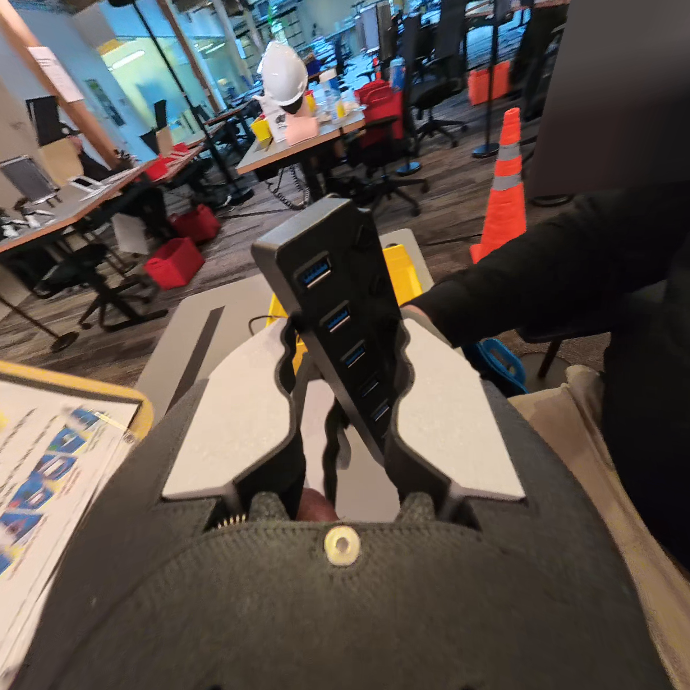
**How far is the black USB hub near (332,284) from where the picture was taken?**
The range from the camera to the black USB hub near (332,284) is 11.8 centimeters.

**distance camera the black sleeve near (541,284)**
The camera's distance to the black sleeve near (541,284) comes out to 35.6 centimeters.

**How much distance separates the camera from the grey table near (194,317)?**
The camera depth at the grey table near (194,317) is 85.7 centimeters.

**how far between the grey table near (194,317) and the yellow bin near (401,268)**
The distance of the grey table near (194,317) from the yellow bin near (401,268) is about 61.7 centimeters.

